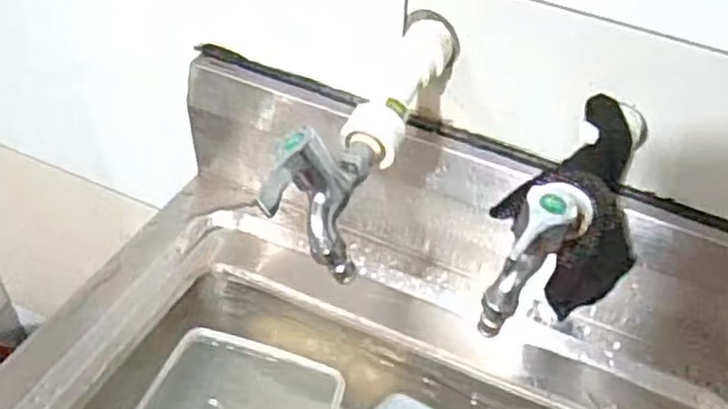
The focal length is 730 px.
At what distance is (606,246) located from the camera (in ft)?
1.651

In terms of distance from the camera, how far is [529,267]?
0.422 meters

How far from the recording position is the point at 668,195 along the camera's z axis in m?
0.572

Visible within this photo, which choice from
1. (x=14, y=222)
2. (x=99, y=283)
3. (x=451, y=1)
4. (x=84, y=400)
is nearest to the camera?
(x=84, y=400)

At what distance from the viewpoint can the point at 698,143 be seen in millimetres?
555

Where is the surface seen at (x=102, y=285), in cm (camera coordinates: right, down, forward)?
(-22.7, 7.0, 66.6)

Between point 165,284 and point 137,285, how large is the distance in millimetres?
23

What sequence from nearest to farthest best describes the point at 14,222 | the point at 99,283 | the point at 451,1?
the point at 99,283
the point at 451,1
the point at 14,222

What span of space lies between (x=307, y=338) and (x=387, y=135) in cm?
27.2

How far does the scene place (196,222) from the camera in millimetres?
732

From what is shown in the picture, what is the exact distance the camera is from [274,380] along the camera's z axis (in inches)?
25.41

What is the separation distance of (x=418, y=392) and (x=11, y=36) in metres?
0.691

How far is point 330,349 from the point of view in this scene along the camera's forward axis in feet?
2.243

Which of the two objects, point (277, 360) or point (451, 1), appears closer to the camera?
point (277, 360)

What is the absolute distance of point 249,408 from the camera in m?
0.631

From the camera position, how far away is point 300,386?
0.641 metres

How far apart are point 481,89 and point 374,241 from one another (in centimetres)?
20.2

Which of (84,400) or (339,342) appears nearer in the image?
(84,400)

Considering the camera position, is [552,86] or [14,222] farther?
[14,222]

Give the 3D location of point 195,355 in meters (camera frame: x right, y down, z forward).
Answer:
(-0.146, 0.132, 0.659)

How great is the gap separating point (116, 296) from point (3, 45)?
0.487m

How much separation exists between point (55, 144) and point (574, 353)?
0.730 metres

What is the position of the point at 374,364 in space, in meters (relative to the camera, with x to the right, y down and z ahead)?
(0.011, 0.144, 0.670)
